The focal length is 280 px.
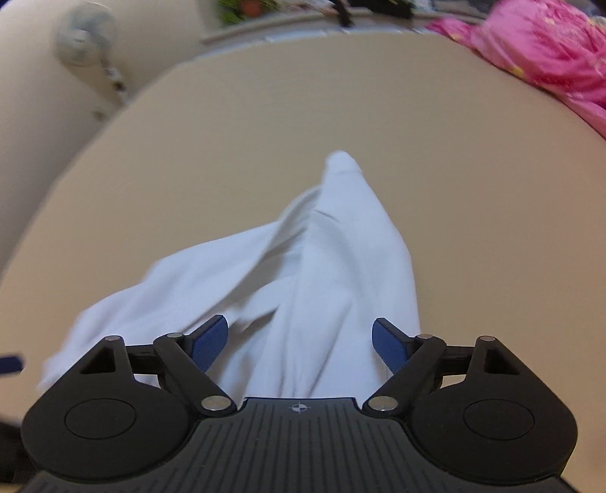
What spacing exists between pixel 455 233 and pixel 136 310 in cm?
24.9

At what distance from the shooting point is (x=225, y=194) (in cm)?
27.2

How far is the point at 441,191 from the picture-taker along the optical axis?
0.227 metres

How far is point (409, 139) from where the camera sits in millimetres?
280

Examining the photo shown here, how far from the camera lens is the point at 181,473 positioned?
0.114 feet

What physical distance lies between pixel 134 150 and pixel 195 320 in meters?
0.408

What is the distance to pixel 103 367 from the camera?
70 millimetres

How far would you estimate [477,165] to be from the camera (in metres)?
0.241

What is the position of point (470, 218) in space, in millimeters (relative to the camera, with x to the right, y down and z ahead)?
(140, -33, 203)

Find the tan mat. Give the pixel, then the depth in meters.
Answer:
(454,151), 0.259 meters

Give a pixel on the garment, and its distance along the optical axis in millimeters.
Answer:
[333, 265], 166 millimeters

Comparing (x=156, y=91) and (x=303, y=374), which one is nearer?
(x=303, y=374)

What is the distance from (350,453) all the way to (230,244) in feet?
0.576

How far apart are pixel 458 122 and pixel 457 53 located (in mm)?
473

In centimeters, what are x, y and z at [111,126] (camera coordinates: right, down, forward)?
(-52.7, -36.3, 58.2)

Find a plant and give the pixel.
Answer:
(242, 7)

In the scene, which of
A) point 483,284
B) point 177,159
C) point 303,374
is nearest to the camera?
point 303,374

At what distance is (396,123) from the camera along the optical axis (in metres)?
0.304

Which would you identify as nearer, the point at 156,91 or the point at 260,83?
the point at 260,83

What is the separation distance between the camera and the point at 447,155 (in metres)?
0.256

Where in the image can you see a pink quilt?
[541,49]
